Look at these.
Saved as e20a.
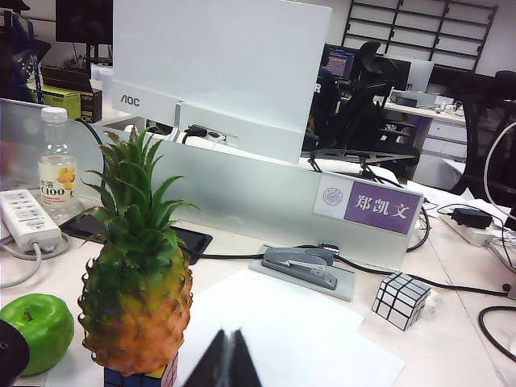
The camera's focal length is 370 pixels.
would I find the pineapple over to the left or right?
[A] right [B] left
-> B
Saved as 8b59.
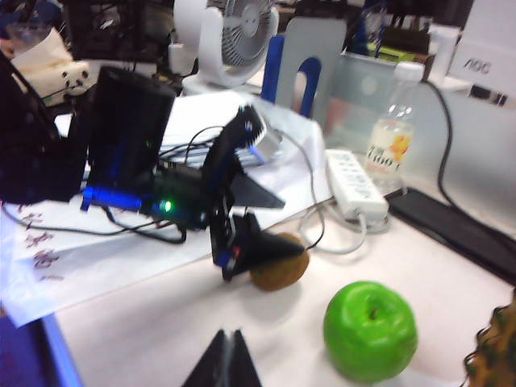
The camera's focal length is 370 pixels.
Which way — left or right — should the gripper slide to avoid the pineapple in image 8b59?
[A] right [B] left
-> B
